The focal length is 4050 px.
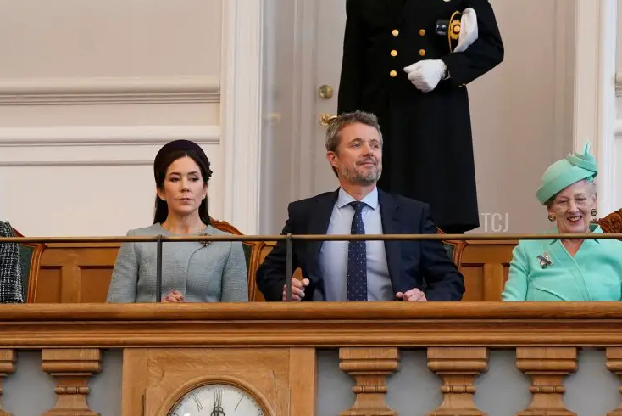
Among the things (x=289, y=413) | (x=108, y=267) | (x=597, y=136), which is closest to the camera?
(x=289, y=413)

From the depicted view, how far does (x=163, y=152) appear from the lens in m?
11.6

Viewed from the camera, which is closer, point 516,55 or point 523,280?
point 523,280

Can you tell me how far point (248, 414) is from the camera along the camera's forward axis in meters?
10.2

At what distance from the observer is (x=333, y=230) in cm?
1130

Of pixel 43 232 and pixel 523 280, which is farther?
pixel 43 232

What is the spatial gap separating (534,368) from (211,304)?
2.81 ft

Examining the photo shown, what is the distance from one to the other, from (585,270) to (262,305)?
1047 mm

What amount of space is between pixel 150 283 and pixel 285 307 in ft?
2.47

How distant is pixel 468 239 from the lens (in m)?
11.0

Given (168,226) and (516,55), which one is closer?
(168,226)

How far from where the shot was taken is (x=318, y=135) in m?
16.7

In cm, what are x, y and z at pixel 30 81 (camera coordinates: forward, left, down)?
(1610, 112, -50)

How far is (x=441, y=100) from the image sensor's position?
14172 millimetres

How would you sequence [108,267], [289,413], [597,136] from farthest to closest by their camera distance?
[597,136] → [108,267] → [289,413]

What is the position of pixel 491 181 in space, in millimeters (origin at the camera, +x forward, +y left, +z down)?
(16312, -729, -108)

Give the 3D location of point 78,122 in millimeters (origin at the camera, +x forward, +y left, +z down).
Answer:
(16049, 922, -338)

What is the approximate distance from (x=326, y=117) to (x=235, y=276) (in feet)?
11.9

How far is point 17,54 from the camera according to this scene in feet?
53.4

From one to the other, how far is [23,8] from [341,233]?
5178mm

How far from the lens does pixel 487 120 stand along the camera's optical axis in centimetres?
1644

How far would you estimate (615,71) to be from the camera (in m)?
15.6

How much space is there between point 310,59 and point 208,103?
0.85m
